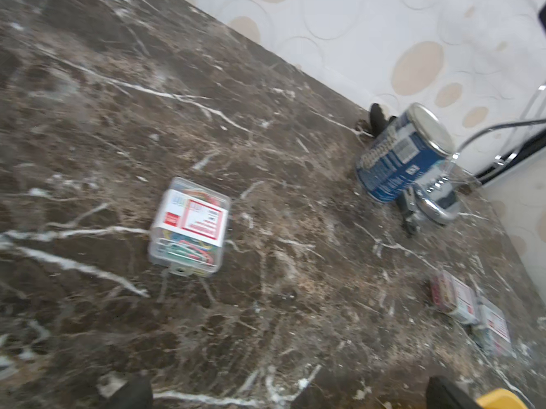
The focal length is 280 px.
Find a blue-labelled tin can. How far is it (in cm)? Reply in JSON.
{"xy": [412, 145], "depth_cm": 36.3}
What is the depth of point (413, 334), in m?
0.336
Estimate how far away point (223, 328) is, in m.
0.219
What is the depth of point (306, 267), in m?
0.293
